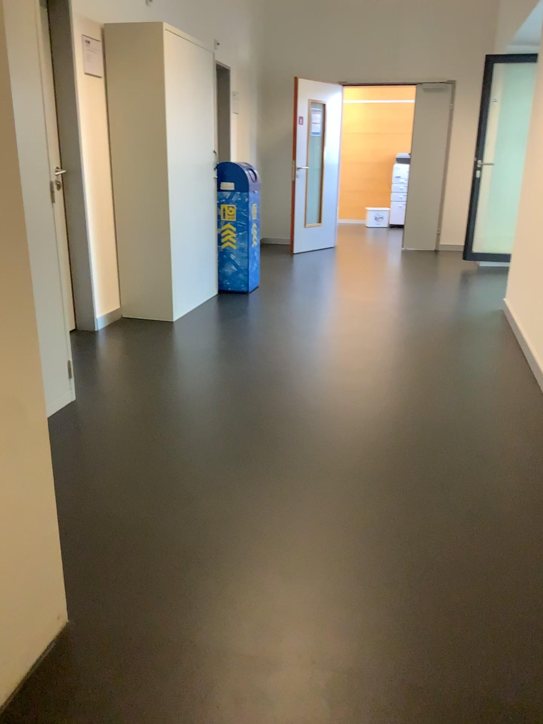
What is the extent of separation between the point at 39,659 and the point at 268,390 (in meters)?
1.80

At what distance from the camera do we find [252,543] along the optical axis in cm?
181

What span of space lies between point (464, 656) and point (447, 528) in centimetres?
53

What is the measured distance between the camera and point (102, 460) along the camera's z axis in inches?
89.9

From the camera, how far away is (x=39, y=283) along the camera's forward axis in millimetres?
1310

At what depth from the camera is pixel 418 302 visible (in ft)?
15.9

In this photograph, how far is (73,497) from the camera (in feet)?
6.65

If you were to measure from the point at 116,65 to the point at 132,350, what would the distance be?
1860 mm

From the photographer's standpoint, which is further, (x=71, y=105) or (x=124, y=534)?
(x=71, y=105)

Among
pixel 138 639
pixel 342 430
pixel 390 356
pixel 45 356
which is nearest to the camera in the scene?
pixel 138 639

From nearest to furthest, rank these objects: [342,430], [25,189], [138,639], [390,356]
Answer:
[25,189] < [138,639] < [342,430] < [390,356]

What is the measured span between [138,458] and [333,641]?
3.70ft

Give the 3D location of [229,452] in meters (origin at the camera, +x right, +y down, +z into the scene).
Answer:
(-0.16, 0.39, 2.38)

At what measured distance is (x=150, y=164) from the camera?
13.1 ft

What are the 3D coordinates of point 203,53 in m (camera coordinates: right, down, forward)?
(-0.49, -2.20, 4.40)

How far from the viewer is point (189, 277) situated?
4469 millimetres

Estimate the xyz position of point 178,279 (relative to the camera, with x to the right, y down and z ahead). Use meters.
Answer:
(-0.65, -0.52, 4.23)

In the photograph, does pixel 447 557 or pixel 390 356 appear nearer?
pixel 447 557

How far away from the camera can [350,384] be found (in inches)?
122

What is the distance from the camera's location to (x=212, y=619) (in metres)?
1.51

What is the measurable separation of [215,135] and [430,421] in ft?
10.7

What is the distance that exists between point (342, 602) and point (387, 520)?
0.43 meters
